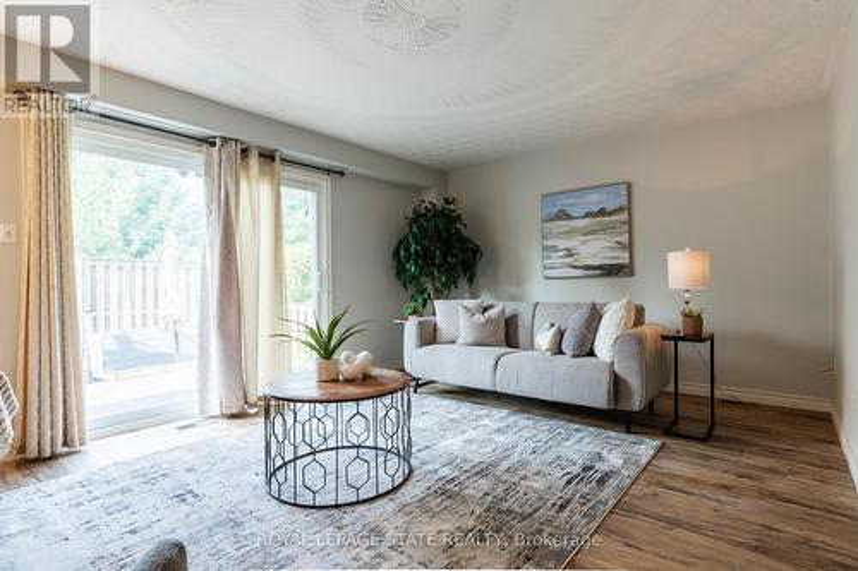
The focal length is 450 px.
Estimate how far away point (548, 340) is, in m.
3.646
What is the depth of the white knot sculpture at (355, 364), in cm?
246.7
